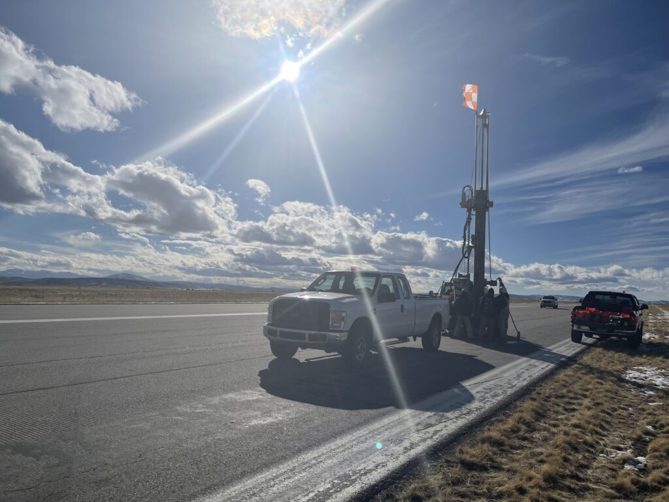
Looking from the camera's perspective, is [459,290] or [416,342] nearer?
[416,342]

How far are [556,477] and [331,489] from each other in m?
1.99

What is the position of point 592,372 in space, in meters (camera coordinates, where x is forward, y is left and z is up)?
(9.94, -5.50, -2.59)

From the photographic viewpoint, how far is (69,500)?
3.37m

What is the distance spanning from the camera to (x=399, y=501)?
3574 millimetres

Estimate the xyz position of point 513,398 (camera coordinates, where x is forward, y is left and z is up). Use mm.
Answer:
(7141, -2739, -2258)

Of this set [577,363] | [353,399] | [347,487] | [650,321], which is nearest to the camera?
[347,487]

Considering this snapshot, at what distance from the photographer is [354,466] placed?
420 cm

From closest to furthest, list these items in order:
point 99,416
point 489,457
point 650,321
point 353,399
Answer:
point 489,457 < point 99,416 < point 353,399 < point 650,321

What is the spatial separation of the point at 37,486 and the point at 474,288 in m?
15.8

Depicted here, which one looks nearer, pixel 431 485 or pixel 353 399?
pixel 431 485

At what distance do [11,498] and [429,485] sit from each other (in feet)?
10.4

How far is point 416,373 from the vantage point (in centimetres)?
907

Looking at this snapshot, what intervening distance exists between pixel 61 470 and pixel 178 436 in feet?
3.78

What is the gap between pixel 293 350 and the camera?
1013 centimetres

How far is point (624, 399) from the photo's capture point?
752 centimetres

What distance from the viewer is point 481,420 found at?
19.1ft

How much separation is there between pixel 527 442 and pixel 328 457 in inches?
87.7

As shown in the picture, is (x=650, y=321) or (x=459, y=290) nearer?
(x=459, y=290)

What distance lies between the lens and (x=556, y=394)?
24.7ft

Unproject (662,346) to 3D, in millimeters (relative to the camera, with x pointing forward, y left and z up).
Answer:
(15492, -10897, -3161)

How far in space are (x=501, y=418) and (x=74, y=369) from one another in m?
6.88

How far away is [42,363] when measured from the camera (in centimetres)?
837
